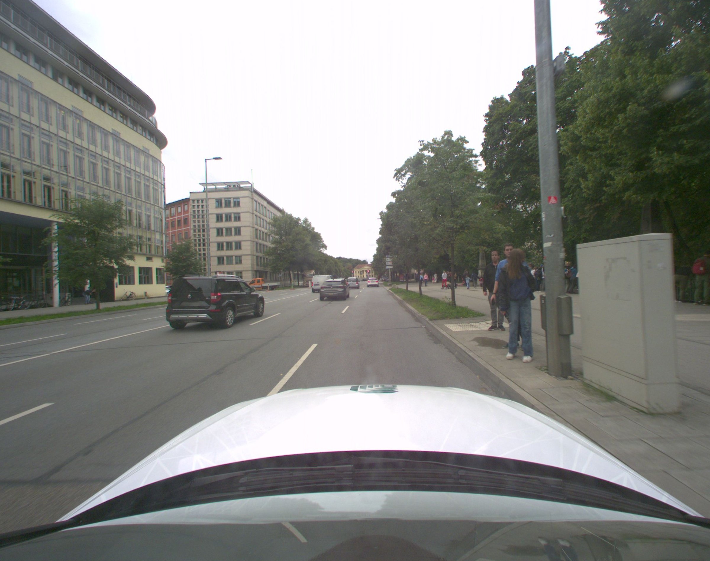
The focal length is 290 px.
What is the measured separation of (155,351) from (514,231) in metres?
29.9

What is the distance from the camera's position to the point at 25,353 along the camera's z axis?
689cm

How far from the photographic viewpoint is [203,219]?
62537 millimetres

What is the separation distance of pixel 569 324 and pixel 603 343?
20.2 inches

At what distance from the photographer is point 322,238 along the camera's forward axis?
78.6 meters

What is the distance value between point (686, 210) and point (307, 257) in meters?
60.0

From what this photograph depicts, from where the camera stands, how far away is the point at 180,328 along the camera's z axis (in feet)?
30.3

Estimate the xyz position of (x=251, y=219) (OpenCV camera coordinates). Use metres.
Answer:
(-22.11, -12.90, 62.81)

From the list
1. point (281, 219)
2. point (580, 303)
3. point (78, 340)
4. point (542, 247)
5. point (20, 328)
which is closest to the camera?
point (78, 340)

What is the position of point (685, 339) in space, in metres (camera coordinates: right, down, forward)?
(5.50, 0.97, 4.49)

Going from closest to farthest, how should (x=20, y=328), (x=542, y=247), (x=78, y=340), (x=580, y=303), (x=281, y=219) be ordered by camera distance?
1. (x=78, y=340)
2. (x=580, y=303)
3. (x=20, y=328)
4. (x=542, y=247)
5. (x=281, y=219)

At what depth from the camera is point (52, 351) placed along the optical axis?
6.79 metres

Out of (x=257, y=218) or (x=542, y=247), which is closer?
(x=542, y=247)

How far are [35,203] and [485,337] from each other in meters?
32.9

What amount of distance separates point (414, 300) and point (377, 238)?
180 feet

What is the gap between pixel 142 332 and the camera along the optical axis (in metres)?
8.77

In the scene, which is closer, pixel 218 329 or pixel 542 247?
pixel 218 329

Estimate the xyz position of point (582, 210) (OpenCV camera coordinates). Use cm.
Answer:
(1192, -359, 1432)

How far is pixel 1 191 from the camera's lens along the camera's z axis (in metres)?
21.0

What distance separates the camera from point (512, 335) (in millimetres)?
5066

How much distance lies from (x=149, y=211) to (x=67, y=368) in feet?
118

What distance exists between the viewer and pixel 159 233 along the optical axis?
3581 cm
